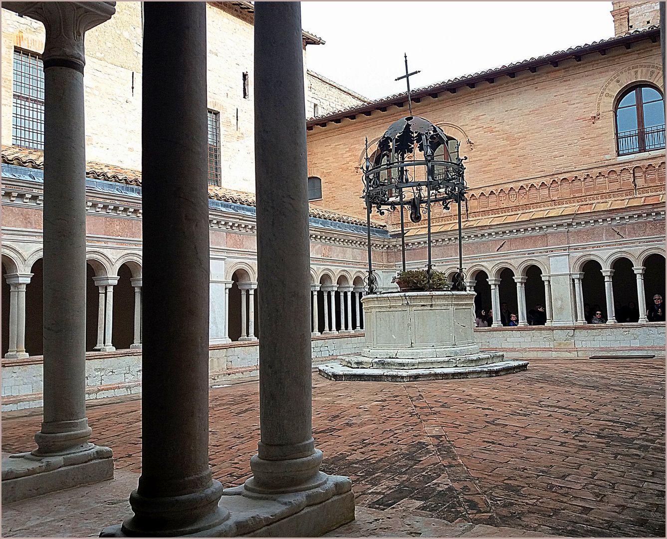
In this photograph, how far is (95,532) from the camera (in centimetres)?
348

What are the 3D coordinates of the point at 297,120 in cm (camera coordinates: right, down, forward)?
(-23, -97, 371)

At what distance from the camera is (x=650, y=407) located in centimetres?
747

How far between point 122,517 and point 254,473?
41.1 inches

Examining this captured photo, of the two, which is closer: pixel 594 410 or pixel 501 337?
pixel 594 410

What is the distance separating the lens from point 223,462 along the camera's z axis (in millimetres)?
5395

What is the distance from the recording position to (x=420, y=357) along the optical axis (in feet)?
40.6

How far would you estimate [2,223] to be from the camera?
34.2 feet

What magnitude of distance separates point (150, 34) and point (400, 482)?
3.60m

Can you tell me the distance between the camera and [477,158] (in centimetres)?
2148

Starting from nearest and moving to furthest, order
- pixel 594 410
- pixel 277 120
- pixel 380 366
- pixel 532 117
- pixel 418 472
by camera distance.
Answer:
1. pixel 277 120
2. pixel 418 472
3. pixel 594 410
4. pixel 380 366
5. pixel 532 117

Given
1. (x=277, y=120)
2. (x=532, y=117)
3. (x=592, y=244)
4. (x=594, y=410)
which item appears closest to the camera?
(x=277, y=120)

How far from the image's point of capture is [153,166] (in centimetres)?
303

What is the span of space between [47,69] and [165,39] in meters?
2.61

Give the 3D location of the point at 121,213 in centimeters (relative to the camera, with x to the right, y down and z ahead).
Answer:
(-465, -122, 1254)

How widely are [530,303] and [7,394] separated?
18.2 metres

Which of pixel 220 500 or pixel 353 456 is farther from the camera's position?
pixel 353 456

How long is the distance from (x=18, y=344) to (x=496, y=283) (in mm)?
13558

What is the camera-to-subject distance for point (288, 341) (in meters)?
3.54

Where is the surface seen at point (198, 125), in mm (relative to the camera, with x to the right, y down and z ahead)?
(-741, -794, 3143)

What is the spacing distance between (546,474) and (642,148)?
1692 centimetres

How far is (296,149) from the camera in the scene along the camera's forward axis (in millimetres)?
3686

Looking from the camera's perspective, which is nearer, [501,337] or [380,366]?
[380,366]
